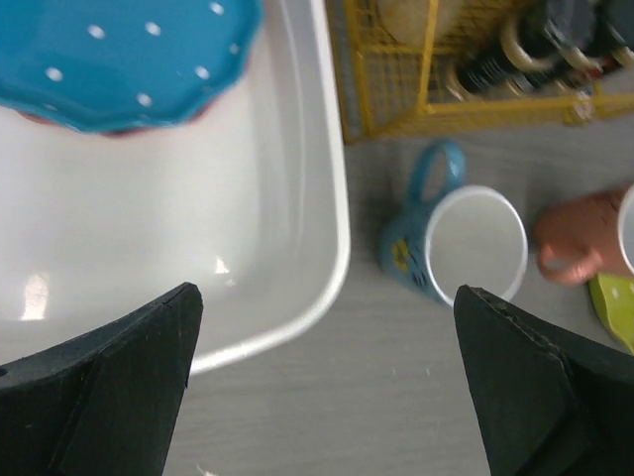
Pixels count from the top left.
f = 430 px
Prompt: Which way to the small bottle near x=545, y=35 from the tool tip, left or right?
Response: Right.

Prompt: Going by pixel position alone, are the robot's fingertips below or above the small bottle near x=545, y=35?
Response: Below.

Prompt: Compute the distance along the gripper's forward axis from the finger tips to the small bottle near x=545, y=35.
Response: 7.2 inches.

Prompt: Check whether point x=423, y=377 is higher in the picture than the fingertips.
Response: No.

